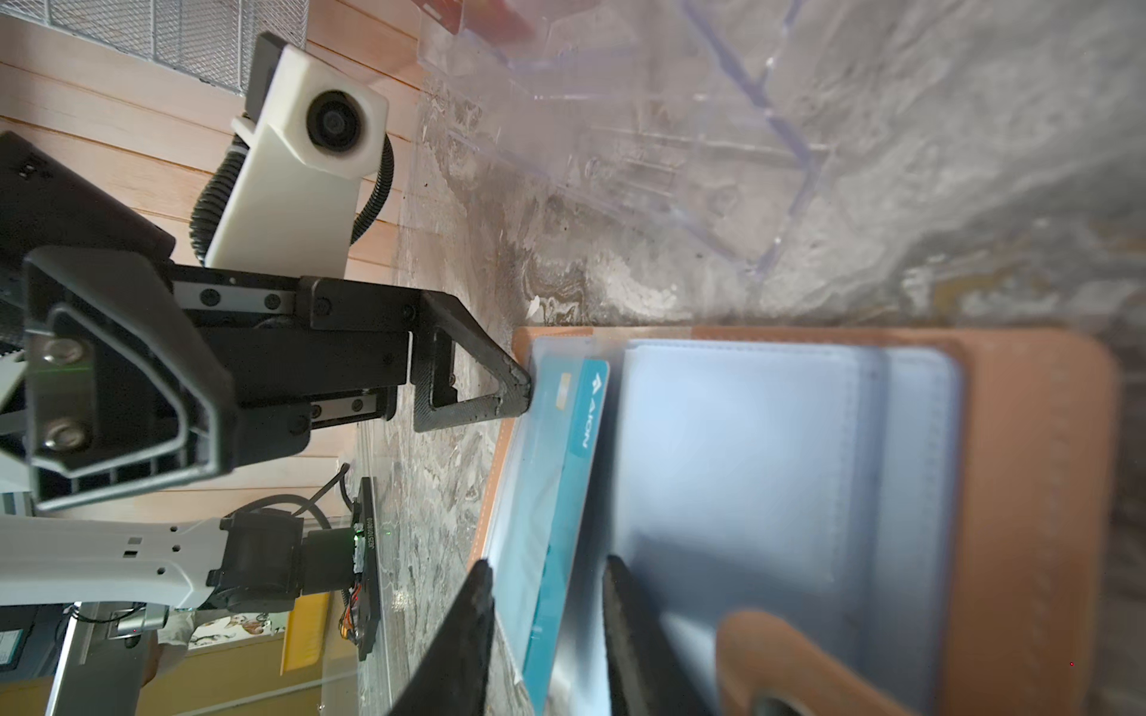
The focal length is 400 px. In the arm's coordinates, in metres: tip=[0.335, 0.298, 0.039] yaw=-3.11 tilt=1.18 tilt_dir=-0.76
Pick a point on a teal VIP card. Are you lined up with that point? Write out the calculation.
Teal VIP card: pixel (567, 484)
Where the gripper would land if it went straight down: (636, 568)
Offset right in the picture ≈ -0.009 m
Offset up in the picture ≈ 0.020 m
Picture right, in the arm's axes = (cos(yaw), sin(yaw)) = (cos(-3.11), sin(-3.11)) = (-1.000, -0.032)
Picture up, in the arm's axes = (-sin(yaw), cos(yaw)) = (0.032, -1.000)
Move = offset right · picture right + offset up · picture up = -0.009 · (-1.000, -0.032) + 0.020 · (0.032, -1.000) = (0.010, -0.020) m
Target = tip + move = (0.335, 0.298) + (0.010, -0.020) = (0.345, 0.278) m
Distance to move = √(0.010² + (-0.020)²) = 0.022 m
Lined up (within 0.02 m)? 0.022 ≥ 0.02, so no
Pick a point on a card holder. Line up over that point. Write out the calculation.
Card holder: pixel (1023, 496)
Where the gripper would land if it went straight down: (636, 568)
Offset right in the picture ≈ 0.075 m
Offset up in the picture ≈ 0.022 m
Picture right, in the arm's axes = (cos(yaw), sin(yaw)) = (cos(-3.11), sin(-3.11)) = (-1.000, -0.032)
Picture up, in the arm's axes = (-sin(yaw), cos(yaw)) = (0.032, -1.000)
Move = offset right · picture right + offset up · picture up = 0.075 · (-1.000, -0.032) + 0.022 · (0.032, -1.000) = (-0.074, -0.024) m
Target = tip + move = (0.335, 0.298) + (-0.074, -0.024) = (0.261, 0.274) m
Distance to move = √((-0.074)² + (-0.024)²) = 0.078 m
Lined up before the move (within 0.02 m)? 0.078 ≥ 0.02, so no
